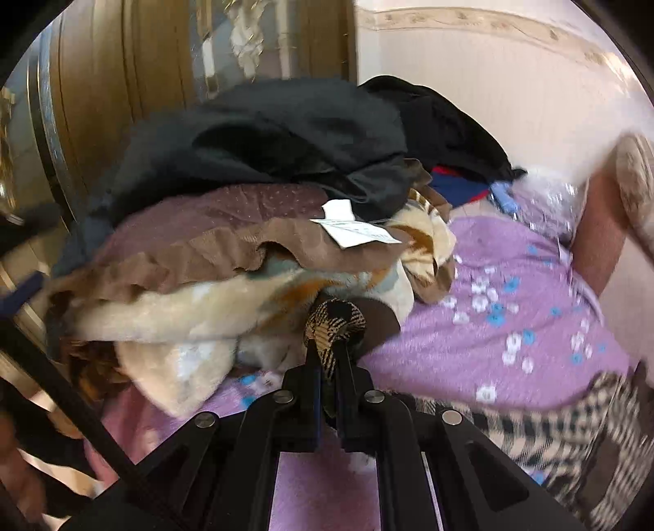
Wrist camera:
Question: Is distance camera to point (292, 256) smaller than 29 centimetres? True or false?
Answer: True

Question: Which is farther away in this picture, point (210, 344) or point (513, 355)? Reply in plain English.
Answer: Point (513, 355), I'd say.

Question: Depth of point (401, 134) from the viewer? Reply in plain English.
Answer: That's 22 centimetres.

